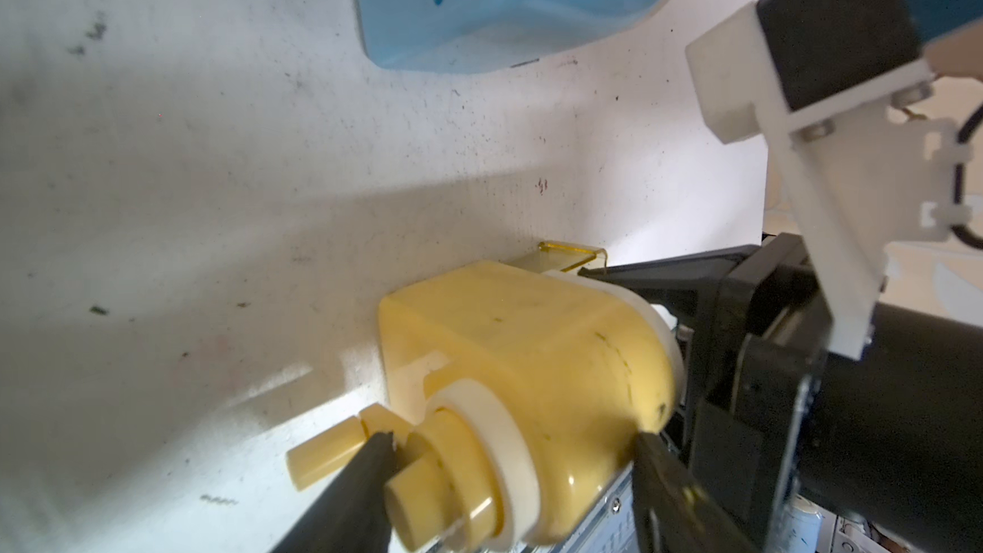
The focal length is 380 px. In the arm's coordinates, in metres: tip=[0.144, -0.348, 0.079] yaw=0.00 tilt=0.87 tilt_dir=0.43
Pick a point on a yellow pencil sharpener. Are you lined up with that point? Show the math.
Yellow pencil sharpener: pixel (536, 345)
Going straight down, the gripper lands at: (514, 452)
Gap right in the image ~ 0.007 m
Gap up in the image ~ 0.024 m
Image right, in the arm's axes = (cos(yaw), sin(yaw)) = (cos(0.00), sin(0.00)) = (1.000, 0.000)
Image up, in the arm's axes = (-sin(yaw), cos(yaw)) = (0.000, 1.000)
Move = gap right * image right + gap up * image up = 0.007 * (1.000, 0.000) + 0.024 * (0.000, 1.000) = (0.007, 0.024) m
Goal = tip + move = (0.144, -0.348) + (0.007, 0.024) = (0.151, -0.324) m
Length of the move = sqrt(0.007**2 + 0.024**2) = 0.025 m
Lined up (within 0.02 m)? 0.025 >= 0.02, so no
